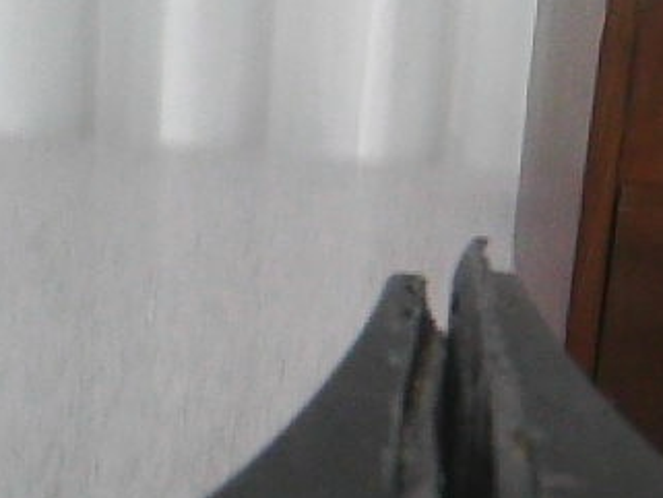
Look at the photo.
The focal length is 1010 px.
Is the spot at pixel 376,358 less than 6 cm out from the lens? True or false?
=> False.
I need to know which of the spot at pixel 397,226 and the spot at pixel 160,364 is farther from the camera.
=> The spot at pixel 397,226.
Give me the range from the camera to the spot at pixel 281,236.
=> ~63.9 cm.
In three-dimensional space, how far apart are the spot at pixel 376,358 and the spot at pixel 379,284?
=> ~47.4 cm.
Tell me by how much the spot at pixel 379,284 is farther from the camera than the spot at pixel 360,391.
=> ~48.0 cm.
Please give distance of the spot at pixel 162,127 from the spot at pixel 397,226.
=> ~24.6 cm.
